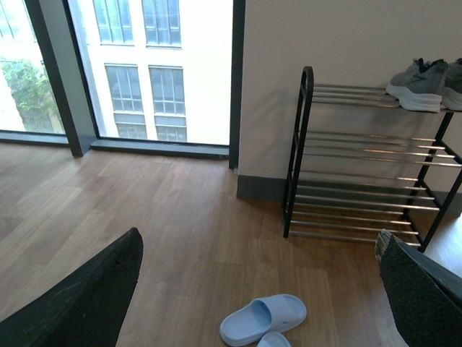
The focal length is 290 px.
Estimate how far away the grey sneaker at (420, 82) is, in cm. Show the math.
True span: about 12.5 cm
Endpoints: (392, 78), (443, 87)
Apparent span = sqrt((443 - 392)^2 + (87 - 78)^2) = 52 px
Distance from the camera = focal length * true span / apparent span = 290 * 12.5 / 52 = 69.7 cm
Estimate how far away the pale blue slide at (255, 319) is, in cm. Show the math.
True span: about 20.9 cm
Endpoints: (220, 331), (303, 304)
Apparent span = sqrt((303 - 220)^2 + (331 - 304)^2) = 87 px
Distance from the camera = focal length * true span / apparent span = 290 * 20.9 / 87 = 69.7 cm
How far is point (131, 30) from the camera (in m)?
1.292
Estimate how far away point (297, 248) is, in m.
0.882
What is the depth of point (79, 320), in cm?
6.6
